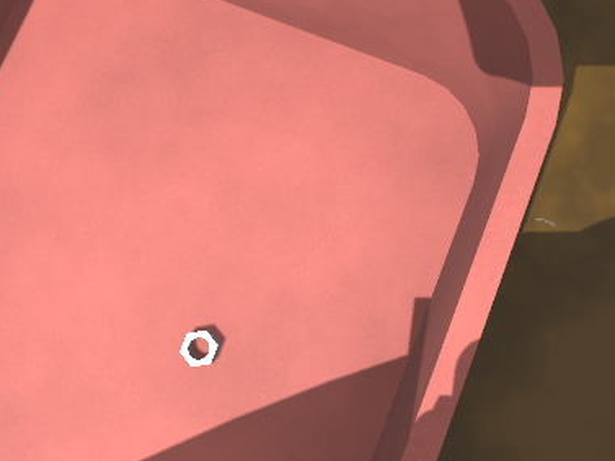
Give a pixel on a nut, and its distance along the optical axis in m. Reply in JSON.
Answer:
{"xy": [190, 354], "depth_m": 0.227}

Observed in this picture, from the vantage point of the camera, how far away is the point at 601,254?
0.228 m

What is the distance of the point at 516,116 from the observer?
16.7cm

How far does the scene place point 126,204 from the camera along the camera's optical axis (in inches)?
9.38

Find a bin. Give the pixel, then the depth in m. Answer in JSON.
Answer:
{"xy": [155, 184], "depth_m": 0.238}

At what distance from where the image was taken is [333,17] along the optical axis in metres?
0.218

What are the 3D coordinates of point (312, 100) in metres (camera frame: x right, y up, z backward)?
(0.002, 0.041, -0.238)

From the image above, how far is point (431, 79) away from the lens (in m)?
0.235

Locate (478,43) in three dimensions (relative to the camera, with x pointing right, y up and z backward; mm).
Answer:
(43, 47, -186)

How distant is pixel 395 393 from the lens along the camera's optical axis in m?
0.225

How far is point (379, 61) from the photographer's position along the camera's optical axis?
23.7 cm

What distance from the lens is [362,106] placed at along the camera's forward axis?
0.236m
